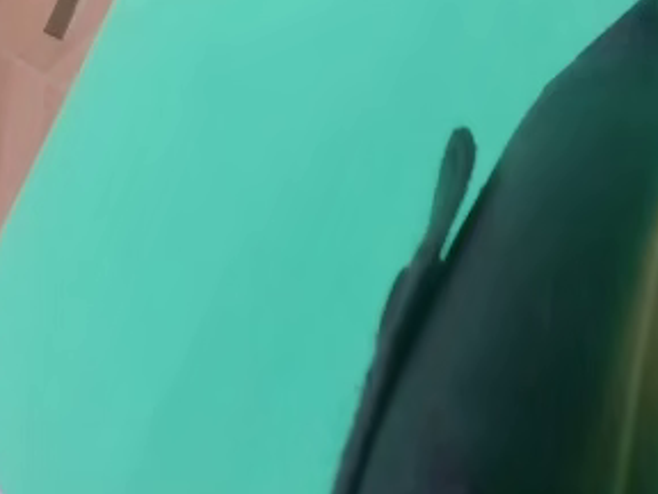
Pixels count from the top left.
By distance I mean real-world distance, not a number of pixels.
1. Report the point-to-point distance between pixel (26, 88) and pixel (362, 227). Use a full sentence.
The segment joining pixel (26, 88) and pixel (362, 227) has a length of 101.0in.
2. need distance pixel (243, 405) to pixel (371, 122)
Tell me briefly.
Pixel (371, 122) lies at a distance from pixel (243, 405) of about 4.9in.
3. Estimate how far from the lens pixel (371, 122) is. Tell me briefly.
Pixel (371, 122) appears at a camera distance of 21.7in.
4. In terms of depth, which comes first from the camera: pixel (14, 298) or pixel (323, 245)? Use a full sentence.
Of the two, pixel (14, 298) and pixel (323, 245), the one nearest the camera is pixel (323, 245).
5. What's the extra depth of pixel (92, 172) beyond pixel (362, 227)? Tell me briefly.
Pixel (92, 172) sits deeper in the scene than pixel (362, 227), by 7.2in.
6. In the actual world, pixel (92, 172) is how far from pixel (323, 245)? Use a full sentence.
The direct distance between pixel (92, 172) and pixel (323, 245) works out to 8.3in.
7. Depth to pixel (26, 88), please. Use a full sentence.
From where the picture was taken, pixel (26, 88) is about 117.5in away.
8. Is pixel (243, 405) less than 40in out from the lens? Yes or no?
yes
